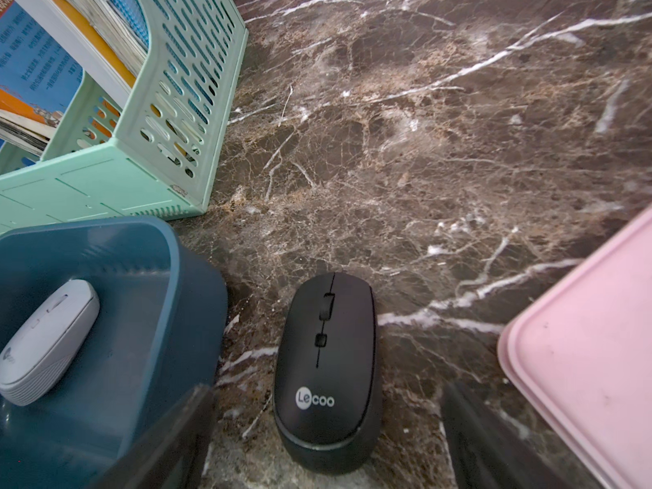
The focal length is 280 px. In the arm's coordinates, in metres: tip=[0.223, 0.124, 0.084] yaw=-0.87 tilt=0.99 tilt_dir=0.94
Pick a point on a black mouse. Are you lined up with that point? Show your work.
Black mouse: at (327, 371)
Spot straight below the gripper: (358, 401)
Error right in the image ≈ -0.015 m
Error up in the image ≈ 0.012 m
Image right, in the arm's axes = (cos(yaw), sin(yaw)) = (cos(-0.87), sin(-0.87)) = (0.645, -0.764)
Image up, in the arm's axes = (-sin(yaw), cos(yaw)) = (0.764, 0.645)
Move = error right · image right + error up · image up = -0.015 · (0.645, -0.764) + 0.012 · (0.764, 0.645) = (-0.001, 0.019) m
New position = tip + move = (0.223, 0.124) + (-0.001, 0.019) = (0.222, 0.143) m
Distance to move = √((-0.001)² + 0.019²) = 0.019 m
Lined up (within 0.02 m)? 0.019 < 0.02, so yes
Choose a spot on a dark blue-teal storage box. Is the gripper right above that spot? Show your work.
Dark blue-teal storage box: at (171, 252)
Spot straight below the gripper: (358, 401)
Error right in the image ≈ -0.096 m
Error up in the image ≈ 0.069 m
Image right, in the arm's axes = (cos(yaw), sin(yaw)) = (cos(-0.87), sin(-0.87)) = (0.645, -0.764)
Image up, in the arm's axes = (-sin(yaw), cos(yaw)) = (0.764, 0.645)
Move = error right · image right + error up · image up = -0.096 · (0.645, -0.764) + 0.069 · (0.764, 0.645) = (-0.009, 0.118) m
New position = tip + move = (0.223, 0.124) + (-0.009, 0.118) = (0.214, 0.242) m
Distance to move = √((-0.009)² + 0.118²) = 0.118 m
Lined up (within 0.02 m)? 0.118 ≥ 0.02, so no
